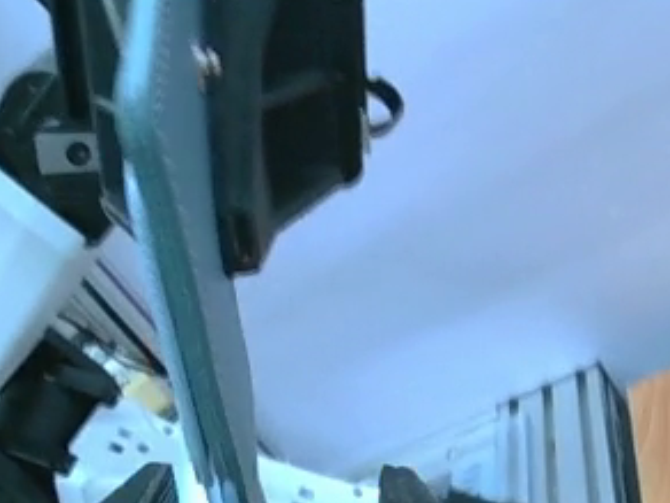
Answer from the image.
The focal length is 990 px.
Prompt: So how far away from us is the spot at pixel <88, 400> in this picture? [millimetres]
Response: 525 millimeters

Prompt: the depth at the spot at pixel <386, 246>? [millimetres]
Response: 749 millimeters

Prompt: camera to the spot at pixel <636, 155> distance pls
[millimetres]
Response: 686 millimeters

